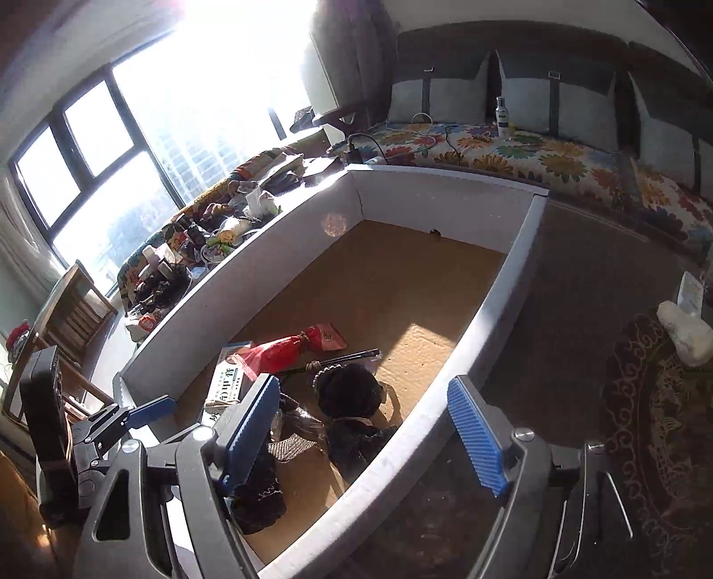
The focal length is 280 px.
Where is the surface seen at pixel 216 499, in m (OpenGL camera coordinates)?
(-0.036, -0.047, -0.048)

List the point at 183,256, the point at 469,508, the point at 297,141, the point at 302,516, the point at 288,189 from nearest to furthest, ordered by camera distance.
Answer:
the point at 469,508, the point at 302,516, the point at 183,256, the point at 288,189, the point at 297,141

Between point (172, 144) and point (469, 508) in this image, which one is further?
point (172, 144)

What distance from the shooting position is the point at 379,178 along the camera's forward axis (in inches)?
14.75

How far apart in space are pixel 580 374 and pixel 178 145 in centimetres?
326.4

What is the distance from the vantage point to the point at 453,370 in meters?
0.144

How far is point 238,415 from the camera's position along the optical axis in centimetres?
8.3

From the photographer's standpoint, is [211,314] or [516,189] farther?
[211,314]

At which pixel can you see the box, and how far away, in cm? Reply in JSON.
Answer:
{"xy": [446, 199], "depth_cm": 32.5}

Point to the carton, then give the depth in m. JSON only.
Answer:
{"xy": [227, 379], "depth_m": 0.238}

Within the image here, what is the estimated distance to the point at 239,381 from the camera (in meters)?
0.234

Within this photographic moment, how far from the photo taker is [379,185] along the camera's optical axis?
1.255ft

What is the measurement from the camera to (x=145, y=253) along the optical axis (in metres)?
0.616

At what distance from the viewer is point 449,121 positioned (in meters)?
1.026

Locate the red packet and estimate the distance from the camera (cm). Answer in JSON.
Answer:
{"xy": [285, 351], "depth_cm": 26.0}

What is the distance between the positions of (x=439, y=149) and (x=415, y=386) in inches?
34.31

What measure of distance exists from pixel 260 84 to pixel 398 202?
3.235m

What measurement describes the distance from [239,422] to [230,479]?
0.021 m

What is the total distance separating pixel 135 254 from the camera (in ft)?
2.743

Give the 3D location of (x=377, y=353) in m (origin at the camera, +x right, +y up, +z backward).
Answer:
(0.016, -0.048, -0.274)
